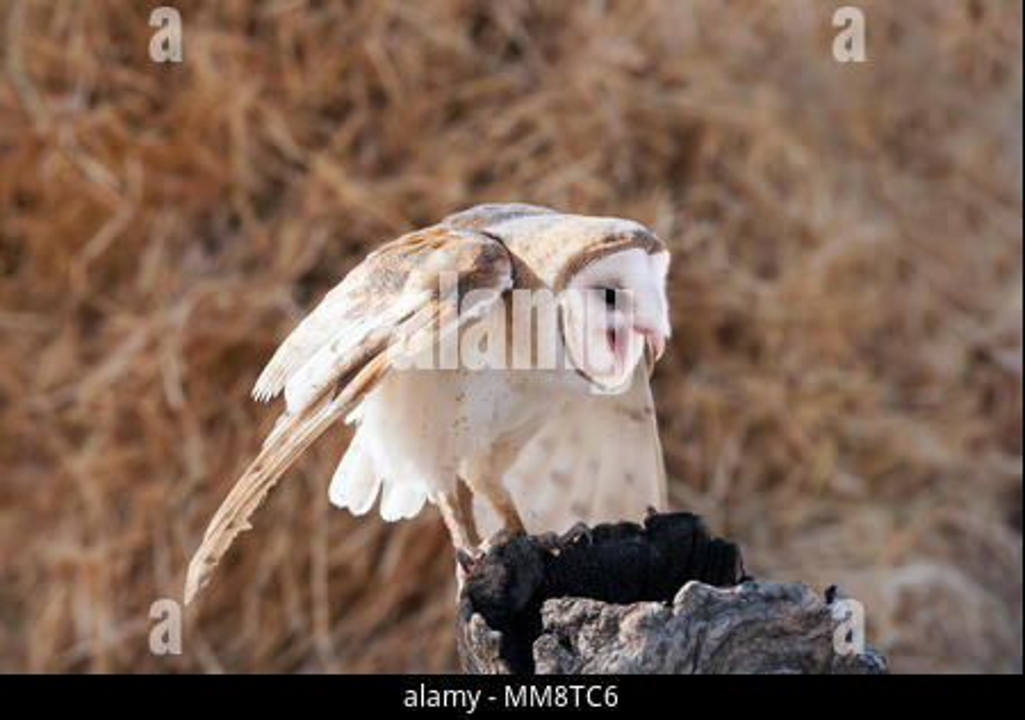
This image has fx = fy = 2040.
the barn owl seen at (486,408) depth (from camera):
110.4 centimeters
